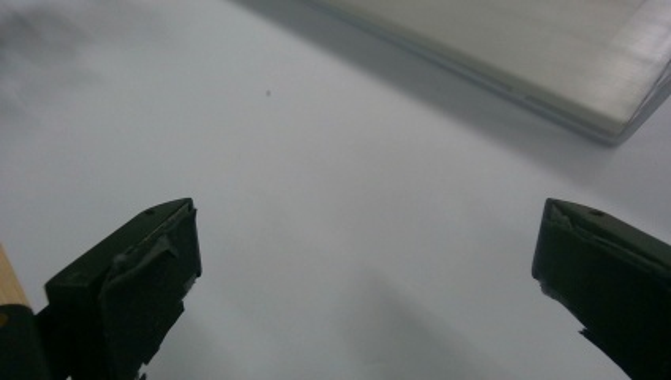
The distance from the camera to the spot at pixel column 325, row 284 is 15.1 centimeters.
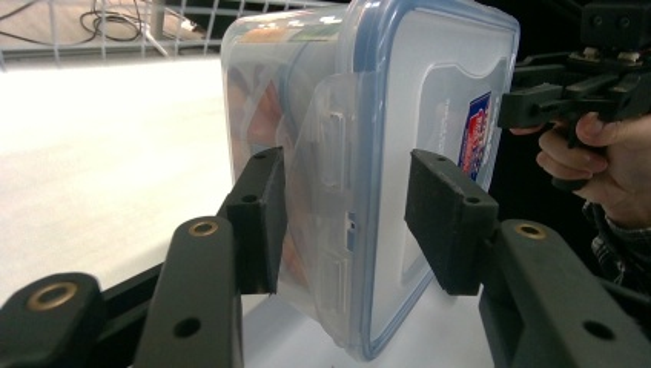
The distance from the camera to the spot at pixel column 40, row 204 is 32.7 centimeters.
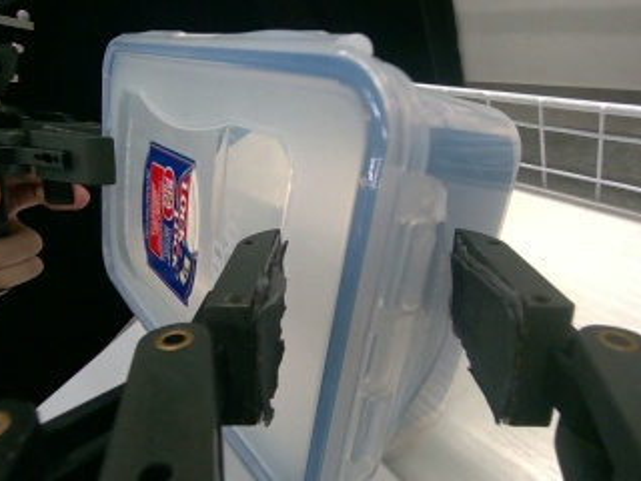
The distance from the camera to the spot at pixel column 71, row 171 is 21.3 centimeters.
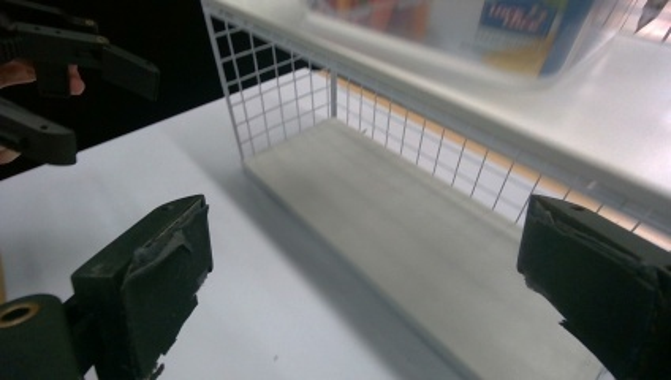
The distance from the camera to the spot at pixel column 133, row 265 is 6.1 centimeters.
